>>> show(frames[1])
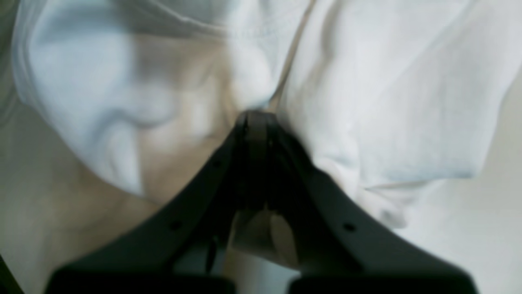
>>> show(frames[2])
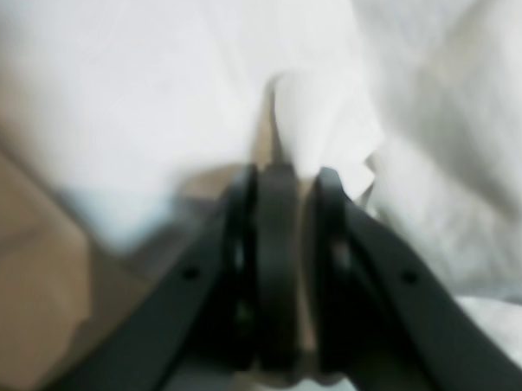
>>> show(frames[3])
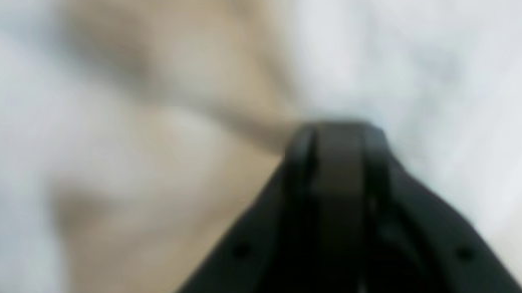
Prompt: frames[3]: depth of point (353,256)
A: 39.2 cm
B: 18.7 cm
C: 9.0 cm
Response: C

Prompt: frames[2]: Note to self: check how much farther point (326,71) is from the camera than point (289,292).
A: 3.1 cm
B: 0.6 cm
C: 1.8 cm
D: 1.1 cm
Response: A

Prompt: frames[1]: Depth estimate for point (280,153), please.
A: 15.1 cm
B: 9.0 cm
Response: B

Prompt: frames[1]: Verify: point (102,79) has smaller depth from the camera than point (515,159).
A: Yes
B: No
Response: B

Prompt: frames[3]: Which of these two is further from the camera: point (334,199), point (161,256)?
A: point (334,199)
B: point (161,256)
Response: B

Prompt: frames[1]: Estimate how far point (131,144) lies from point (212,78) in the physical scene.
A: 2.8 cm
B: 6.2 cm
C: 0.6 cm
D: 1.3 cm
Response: B

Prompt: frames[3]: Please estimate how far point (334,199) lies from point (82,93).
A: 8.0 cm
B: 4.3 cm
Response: A

